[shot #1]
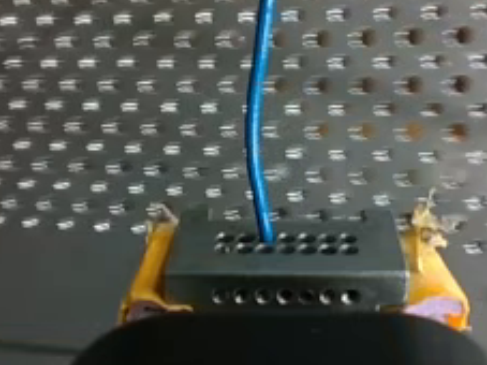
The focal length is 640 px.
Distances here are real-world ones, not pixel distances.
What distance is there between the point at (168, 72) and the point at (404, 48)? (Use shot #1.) Roughly 11.4 cm.
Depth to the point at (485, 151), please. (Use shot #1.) 28.5 cm.
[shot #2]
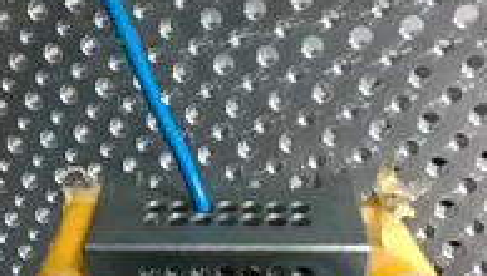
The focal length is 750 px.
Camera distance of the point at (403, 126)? 30.5 cm, roughly.
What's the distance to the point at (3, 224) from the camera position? 38.2 cm from the camera.
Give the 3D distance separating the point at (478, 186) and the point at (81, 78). Around 17.6 cm, point to point.
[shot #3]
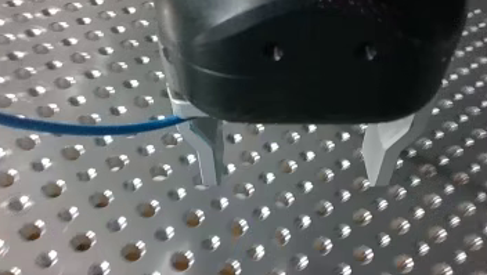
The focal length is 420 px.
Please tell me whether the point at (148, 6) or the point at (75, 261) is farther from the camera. I'd go with the point at (148, 6).
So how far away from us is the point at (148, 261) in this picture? Looks like 17.2 cm.
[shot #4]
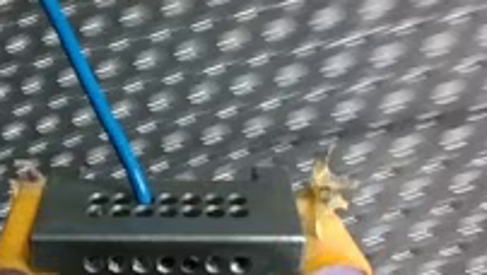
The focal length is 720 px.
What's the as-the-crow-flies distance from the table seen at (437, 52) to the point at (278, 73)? roughly 6.8 cm
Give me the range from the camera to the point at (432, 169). Roughly 34.0 cm.
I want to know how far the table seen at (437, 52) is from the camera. Looks like 32.5 cm.
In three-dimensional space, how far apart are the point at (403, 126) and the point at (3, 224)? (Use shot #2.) That's roughly 20.7 cm.
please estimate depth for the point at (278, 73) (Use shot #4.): The camera is 33.8 cm from the point at (278, 73).
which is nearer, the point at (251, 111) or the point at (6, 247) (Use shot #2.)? The point at (251, 111) is nearer.
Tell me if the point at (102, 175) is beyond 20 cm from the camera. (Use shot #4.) Yes
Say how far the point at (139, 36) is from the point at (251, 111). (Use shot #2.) Around 5.8 cm, point to point.
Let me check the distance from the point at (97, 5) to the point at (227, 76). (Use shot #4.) It comes to 7.1 cm.
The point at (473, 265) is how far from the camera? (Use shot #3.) Its depth is about 19.9 cm.
